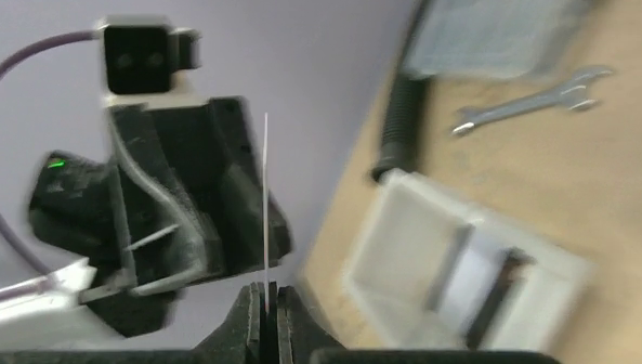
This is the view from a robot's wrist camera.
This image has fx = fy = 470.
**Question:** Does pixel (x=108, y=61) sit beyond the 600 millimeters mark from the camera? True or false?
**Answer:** false

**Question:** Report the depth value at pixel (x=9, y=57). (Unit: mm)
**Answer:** about 627 millimeters

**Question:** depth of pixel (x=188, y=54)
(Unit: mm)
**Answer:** about 284 millimeters

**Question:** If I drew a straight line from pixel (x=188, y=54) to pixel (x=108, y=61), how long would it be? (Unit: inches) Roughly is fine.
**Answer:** about 2 inches

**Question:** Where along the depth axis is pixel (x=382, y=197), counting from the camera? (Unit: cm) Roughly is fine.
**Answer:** about 43 centimeters

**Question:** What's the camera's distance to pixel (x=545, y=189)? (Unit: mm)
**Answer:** about 369 millimeters

